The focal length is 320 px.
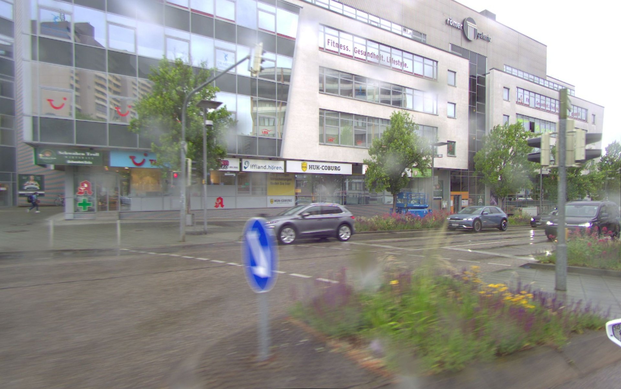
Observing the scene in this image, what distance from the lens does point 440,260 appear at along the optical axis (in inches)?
165

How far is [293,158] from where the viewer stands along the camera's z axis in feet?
88.5

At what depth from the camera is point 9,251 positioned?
1060 centimetres

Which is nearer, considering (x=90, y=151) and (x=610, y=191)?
(x=90, y=151)

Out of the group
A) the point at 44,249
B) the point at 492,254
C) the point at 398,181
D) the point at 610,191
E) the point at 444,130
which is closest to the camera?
the point at 492,254

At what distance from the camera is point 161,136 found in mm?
17005

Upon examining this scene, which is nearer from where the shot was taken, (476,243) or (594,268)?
(594,268)

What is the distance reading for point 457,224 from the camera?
20.2 meters

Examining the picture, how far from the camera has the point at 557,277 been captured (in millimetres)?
5647

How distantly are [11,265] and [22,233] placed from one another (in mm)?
8009

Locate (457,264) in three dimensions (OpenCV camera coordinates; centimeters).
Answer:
(368, 168, 792)

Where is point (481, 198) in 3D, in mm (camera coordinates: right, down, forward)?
(23074, 573, 42901)

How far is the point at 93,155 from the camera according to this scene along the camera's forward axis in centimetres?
1933

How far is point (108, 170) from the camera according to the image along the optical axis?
21179mm

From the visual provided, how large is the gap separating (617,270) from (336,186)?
2455cm

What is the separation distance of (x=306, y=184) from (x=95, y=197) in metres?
16.0

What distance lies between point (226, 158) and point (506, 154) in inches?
1204

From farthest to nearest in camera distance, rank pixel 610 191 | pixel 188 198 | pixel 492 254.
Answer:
pixel 610 191 → pixel 188 198 → pixel 492 254

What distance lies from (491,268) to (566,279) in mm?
1401

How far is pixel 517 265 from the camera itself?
7.76 m

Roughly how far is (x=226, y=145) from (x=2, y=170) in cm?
2454

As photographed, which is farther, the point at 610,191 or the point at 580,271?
the point at 610,191

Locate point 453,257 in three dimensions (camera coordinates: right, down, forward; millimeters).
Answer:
(4036, 1717, 8951)
